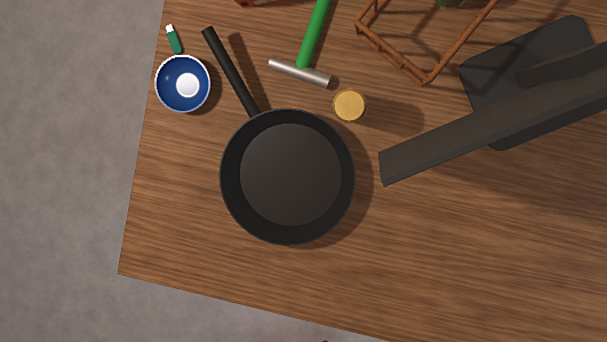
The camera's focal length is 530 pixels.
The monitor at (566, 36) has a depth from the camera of 86.8 centimeters.
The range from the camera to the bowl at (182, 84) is 97.0 centimeters.
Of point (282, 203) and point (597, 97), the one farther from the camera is point (282, 203).
